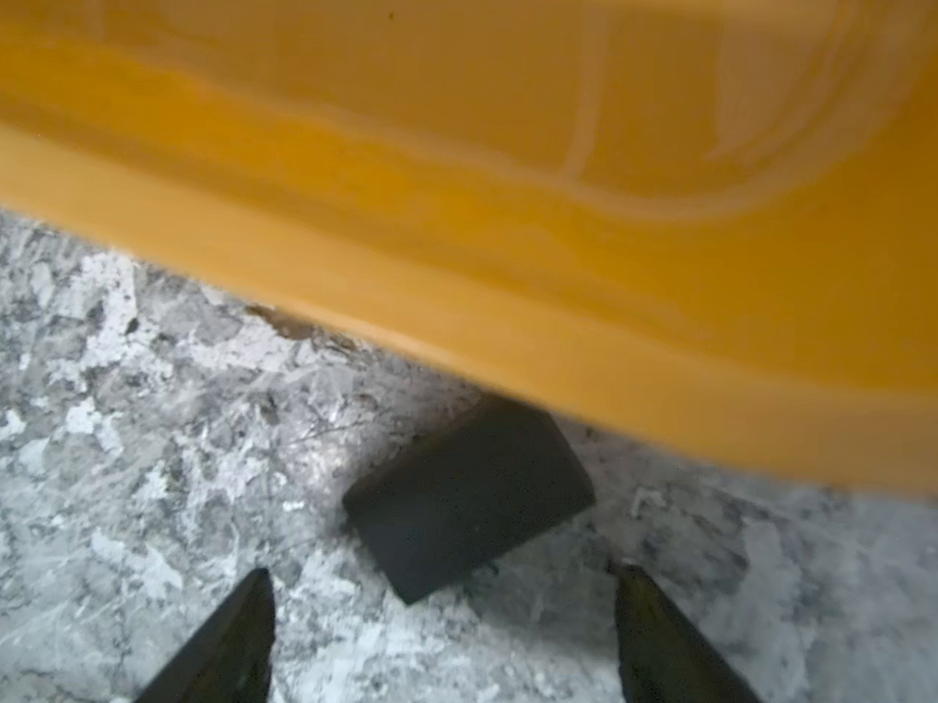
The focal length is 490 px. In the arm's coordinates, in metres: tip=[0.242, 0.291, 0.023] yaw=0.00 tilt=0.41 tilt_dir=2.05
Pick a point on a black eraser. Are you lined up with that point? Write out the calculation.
Black eraser: pixel (466, 494)
Where the gripper would land: (453, 591)
Gap right in the image ~ 0.003 m
Gap up in the image ~ 0.019 m
Image right, in the arm's axes = (cos(yaw), sin(yaw)) = (cos(0.00), sin(0.00)) = (1.000, 0.000)
Image up, in the arm's axes = (-sin(yaw), cos(yaw)) = (0.000, 1.000)
Move = gap right * image right + gap up * image up = 0.003 * (1.000, 0.000) + 0.019 * (0.000, 1.000) = (0.003, 0.019) m
Goal = tip + move = (0.242, 0.291) + (0.003, 0.019) = (0.245, 0.310) m
Length of the move = sqrt(0.003**2 + 0.019**2) = 0.019 m
Lined up (within 0.02 m)? 0.019 < 0.02, so yes
